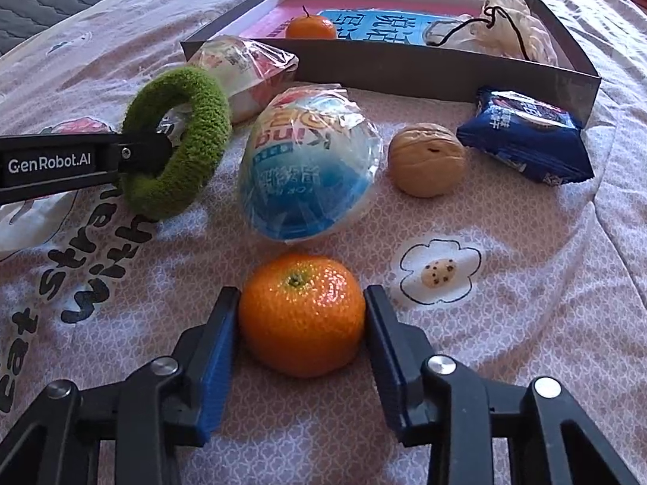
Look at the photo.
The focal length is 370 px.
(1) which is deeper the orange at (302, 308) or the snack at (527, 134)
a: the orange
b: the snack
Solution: b
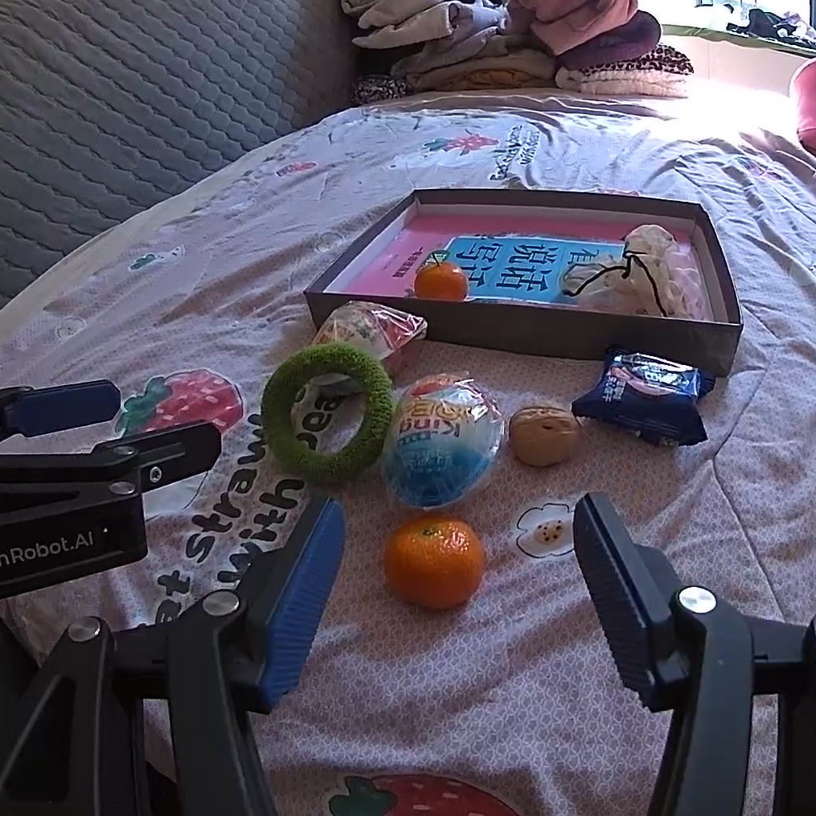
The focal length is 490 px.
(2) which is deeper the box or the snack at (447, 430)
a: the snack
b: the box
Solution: b
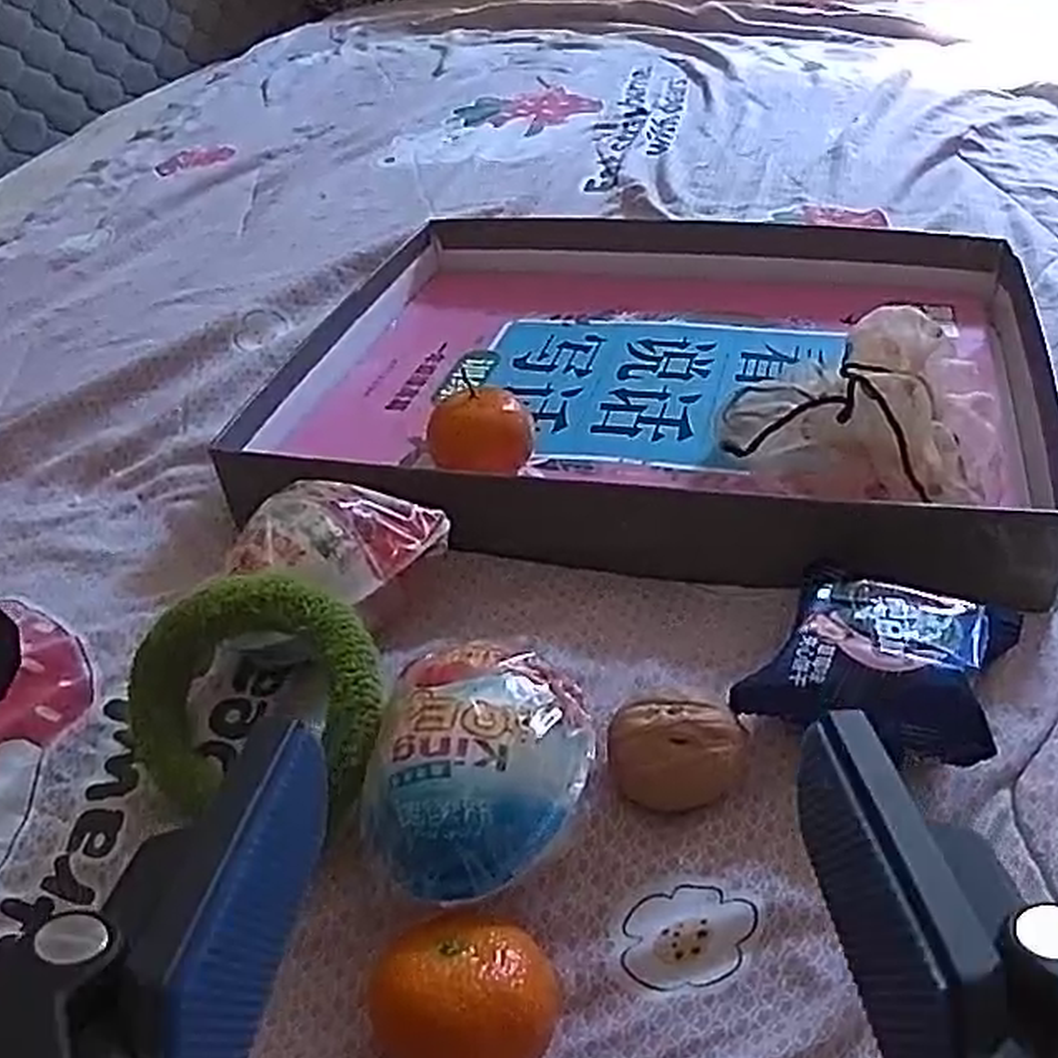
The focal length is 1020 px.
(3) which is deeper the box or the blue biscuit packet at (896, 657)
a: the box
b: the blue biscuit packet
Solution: a
